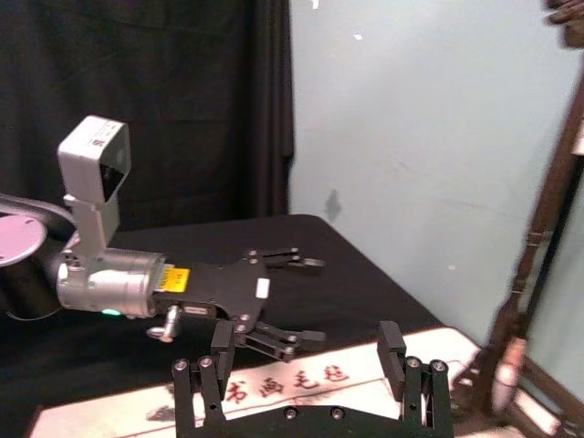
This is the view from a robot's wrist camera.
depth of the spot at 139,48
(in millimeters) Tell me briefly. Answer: From where the picture was taken, the spot at 139,48 is about 747 millimeters away.
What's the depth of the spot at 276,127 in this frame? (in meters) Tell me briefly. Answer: In this image, the depth of the spot at 276,127 is roughly 0.925 meters.
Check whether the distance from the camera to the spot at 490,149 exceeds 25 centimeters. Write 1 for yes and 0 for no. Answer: 1
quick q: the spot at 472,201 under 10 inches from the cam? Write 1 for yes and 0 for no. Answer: 0
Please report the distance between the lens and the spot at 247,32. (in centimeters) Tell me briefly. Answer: From where the picture was taken, the spot at 247,32 is about 86.7 centimeters away.
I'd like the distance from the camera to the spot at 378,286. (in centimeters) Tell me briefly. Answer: The spot at 378,286 lies at roughly 55.5 centimeters from the camera.
